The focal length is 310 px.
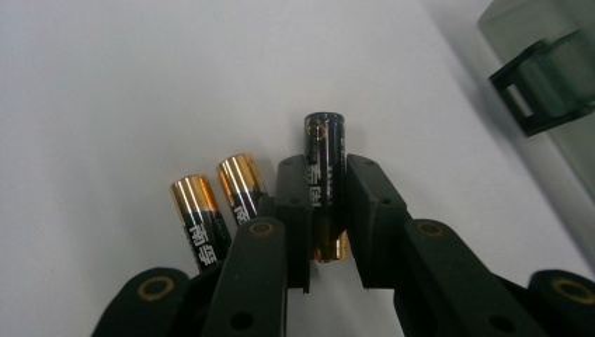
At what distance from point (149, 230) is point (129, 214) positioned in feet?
0.04

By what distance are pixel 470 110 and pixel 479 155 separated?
0.060ft

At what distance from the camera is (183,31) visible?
5.18 inches

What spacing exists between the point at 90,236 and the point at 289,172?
88 millimetres

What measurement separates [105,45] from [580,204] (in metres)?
0.20

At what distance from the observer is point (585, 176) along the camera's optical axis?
0.11 metres

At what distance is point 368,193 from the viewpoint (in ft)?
0.25

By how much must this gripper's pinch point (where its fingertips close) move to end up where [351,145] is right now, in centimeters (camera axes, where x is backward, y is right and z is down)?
(-0.8, 1.3, -1.6)

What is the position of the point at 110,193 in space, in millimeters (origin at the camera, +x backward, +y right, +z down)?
(-121, -75, 10)

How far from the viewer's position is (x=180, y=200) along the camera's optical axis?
10.9cm

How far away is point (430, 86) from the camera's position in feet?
0.40

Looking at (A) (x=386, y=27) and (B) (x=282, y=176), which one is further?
(A) (x=386, y=27)

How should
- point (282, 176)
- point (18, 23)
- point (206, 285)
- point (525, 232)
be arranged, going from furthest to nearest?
point (18, 23) > point (525, 232) > point (282, 176) > point (206, 285)

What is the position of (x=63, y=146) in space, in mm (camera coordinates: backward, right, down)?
(-125, -96, -9)

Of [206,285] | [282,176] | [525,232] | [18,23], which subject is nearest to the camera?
[206,285]

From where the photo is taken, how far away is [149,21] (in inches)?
5.24

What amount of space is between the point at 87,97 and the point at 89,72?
0.45 inches

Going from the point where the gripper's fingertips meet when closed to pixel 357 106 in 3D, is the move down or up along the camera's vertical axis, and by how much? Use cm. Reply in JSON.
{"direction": "up", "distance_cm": 3.1}

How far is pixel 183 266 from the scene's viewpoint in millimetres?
115

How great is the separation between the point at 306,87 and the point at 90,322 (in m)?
0.12

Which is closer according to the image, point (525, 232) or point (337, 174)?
point (337, 174)

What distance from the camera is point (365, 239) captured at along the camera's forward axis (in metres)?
0.07

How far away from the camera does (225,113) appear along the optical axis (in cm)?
12.5

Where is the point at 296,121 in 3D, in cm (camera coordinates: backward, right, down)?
(-12.3, 0.0, -1.9)

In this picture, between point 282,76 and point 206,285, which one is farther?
point 282,76

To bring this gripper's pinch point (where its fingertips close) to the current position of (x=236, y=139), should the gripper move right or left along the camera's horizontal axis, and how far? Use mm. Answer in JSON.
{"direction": "left", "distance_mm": 33}

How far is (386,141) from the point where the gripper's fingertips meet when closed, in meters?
0.03
